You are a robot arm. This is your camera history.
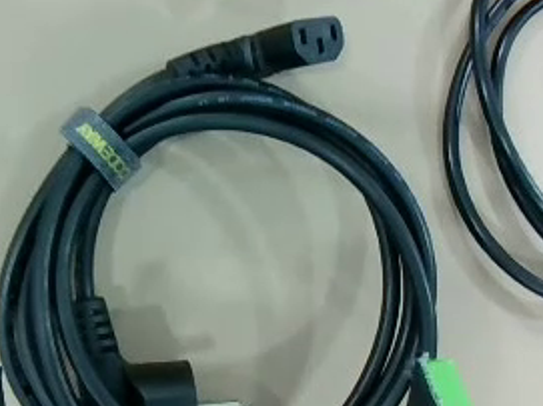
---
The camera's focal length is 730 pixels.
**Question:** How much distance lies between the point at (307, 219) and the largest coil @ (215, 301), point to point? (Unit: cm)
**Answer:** 4.7 centimeters.

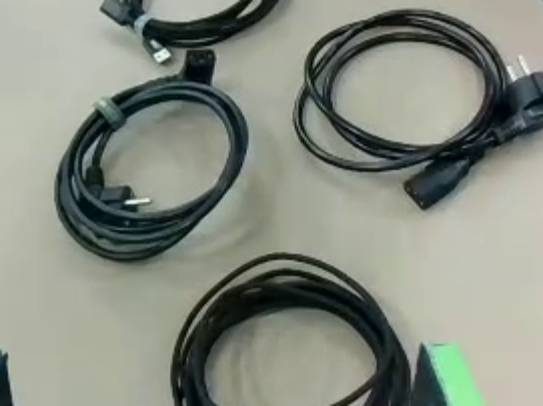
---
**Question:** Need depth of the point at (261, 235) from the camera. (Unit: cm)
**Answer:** 48.4 centimeters.

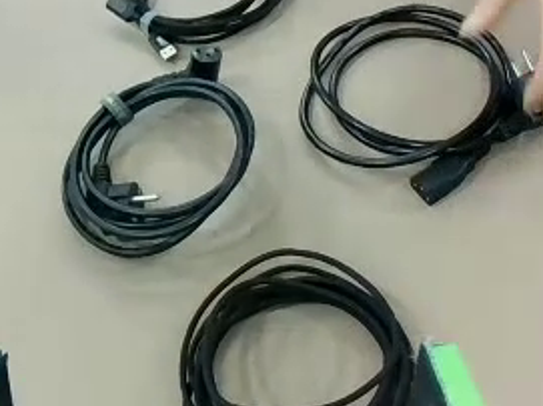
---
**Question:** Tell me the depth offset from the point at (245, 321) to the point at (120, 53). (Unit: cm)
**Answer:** 15.8 centimeters.

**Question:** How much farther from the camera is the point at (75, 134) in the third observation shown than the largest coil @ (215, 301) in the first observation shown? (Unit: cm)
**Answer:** 30.1 centimeters.

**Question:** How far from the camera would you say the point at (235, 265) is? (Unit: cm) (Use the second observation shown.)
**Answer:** 47.3 centimeters.

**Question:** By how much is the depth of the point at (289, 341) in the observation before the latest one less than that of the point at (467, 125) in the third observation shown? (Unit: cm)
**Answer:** 7.5 centimeters.

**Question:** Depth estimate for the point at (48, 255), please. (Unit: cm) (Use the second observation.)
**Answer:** 49.6 centimeters.

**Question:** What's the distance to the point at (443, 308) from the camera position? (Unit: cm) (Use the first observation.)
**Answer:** 28.6 centimeters.

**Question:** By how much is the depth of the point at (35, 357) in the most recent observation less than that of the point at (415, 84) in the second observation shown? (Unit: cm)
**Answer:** 8.6 centimeters.

